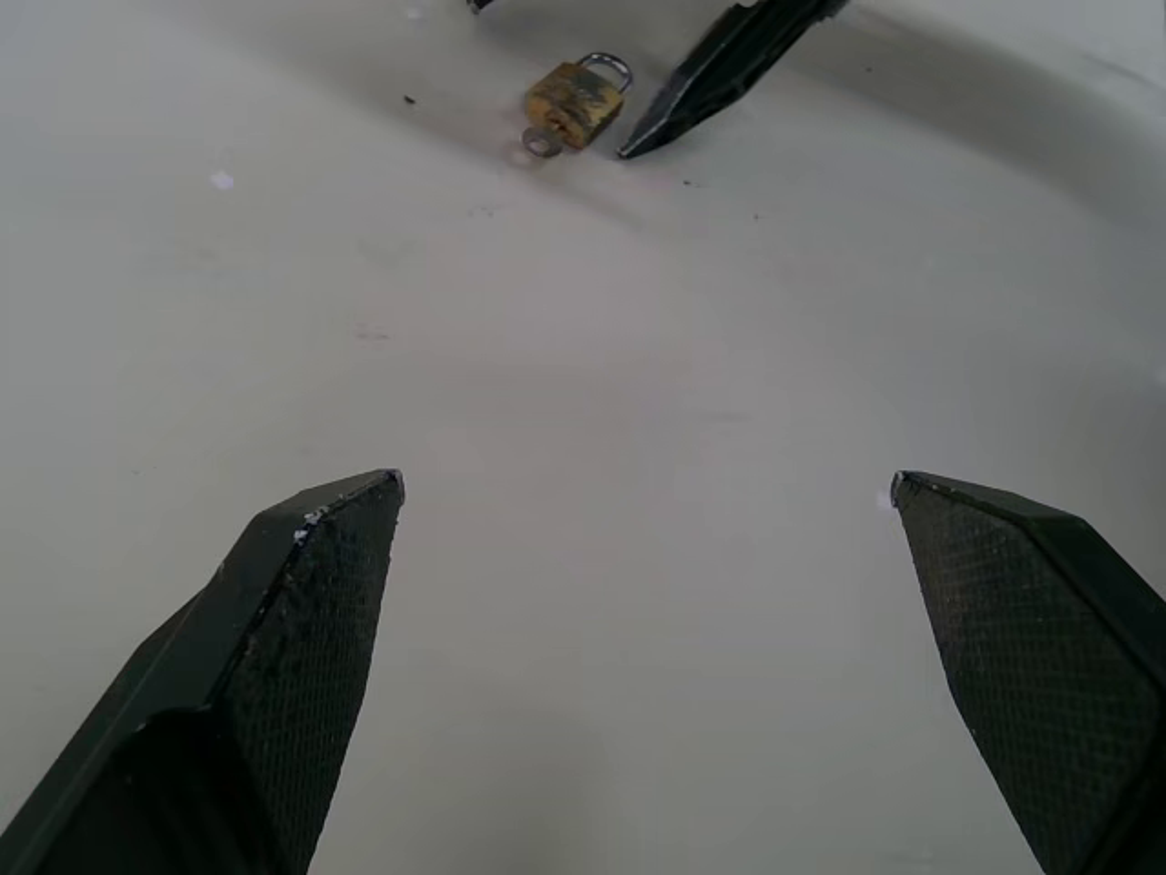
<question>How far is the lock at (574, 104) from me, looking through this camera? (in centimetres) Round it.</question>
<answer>It's about 21 cm away.</answer>
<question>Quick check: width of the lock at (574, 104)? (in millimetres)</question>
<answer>Maybe 23 mm.</answer>
